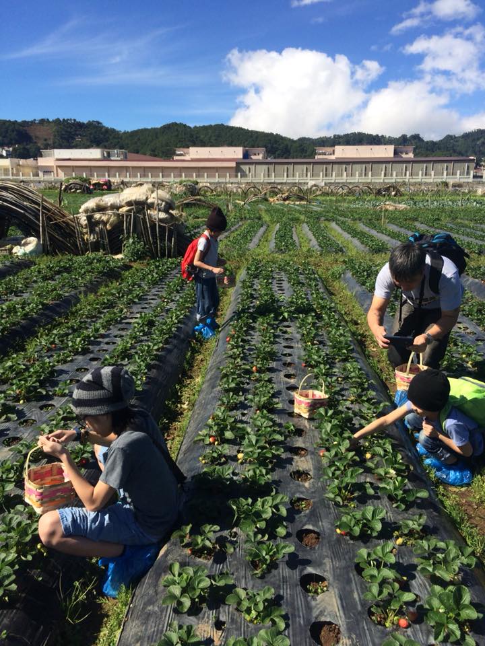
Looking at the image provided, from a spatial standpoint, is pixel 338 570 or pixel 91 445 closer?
pixel 338 570

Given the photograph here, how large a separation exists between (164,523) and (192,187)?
137 ft

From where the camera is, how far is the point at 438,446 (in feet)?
12.7

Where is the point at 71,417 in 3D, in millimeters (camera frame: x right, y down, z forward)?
(-1625, 897, 4406)

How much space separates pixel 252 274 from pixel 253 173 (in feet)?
211

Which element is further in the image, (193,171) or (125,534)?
(193,171)

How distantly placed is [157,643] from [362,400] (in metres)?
3.05

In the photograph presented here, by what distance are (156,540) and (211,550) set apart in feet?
1.20

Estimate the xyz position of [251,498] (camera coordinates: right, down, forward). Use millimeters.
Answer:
(64, 1243, 3293)

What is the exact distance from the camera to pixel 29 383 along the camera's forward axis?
5.06 m

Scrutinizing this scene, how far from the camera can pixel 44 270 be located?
36.0 ft

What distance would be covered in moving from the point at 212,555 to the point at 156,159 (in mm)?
81884

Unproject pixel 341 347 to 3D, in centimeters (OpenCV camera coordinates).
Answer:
(130, 32, 607)

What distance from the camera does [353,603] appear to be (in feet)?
8.18

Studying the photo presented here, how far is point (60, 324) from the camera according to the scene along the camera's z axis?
25.8ft

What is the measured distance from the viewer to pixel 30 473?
9.82 feet

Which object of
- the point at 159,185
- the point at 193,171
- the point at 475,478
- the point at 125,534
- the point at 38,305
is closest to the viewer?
the point at 125,534

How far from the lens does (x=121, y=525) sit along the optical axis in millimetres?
2844

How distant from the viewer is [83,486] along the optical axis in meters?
2.67

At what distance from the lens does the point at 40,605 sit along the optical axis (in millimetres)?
2656

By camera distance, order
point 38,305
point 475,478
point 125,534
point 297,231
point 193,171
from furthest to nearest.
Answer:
point 193,171, point 297,231, point 38,305, point 475,478, point 125,534

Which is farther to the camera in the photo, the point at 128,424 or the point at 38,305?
the point at 38,305

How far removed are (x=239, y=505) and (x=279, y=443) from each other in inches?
42.0
